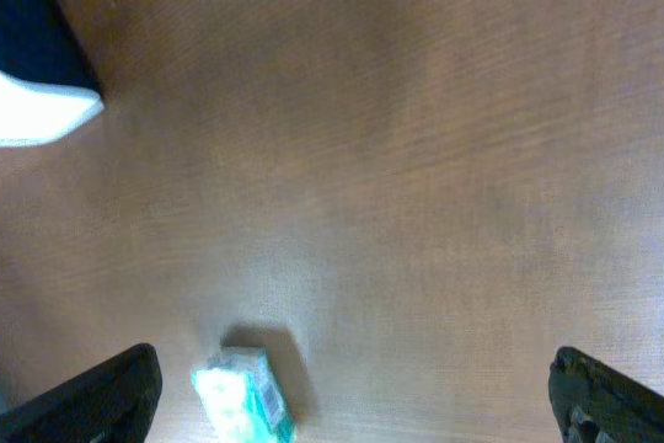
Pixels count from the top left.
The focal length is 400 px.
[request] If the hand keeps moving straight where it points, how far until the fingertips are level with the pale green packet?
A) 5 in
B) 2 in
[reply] A
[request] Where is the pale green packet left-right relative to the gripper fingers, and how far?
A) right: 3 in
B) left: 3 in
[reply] B
